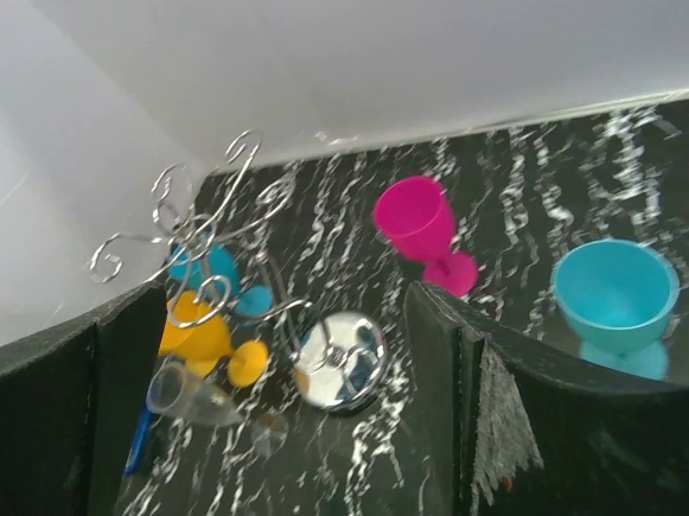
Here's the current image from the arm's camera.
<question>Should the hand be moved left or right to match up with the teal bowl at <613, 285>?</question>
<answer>Right</answer>
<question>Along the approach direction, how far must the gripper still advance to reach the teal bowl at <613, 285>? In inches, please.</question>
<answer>5.6 inches</answer>
